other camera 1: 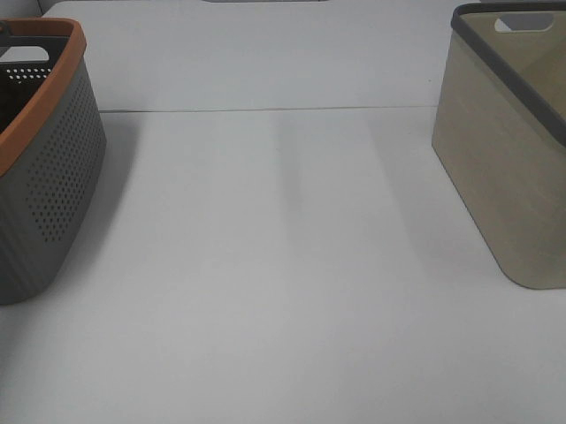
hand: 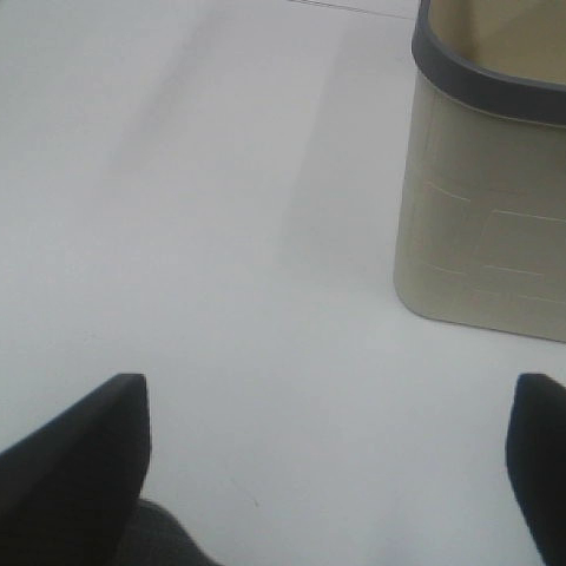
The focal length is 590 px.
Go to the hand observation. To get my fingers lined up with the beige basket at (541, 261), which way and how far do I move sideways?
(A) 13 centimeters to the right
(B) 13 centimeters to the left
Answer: A
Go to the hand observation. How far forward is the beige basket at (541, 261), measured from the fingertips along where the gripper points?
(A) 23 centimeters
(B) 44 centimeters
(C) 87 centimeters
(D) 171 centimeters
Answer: A
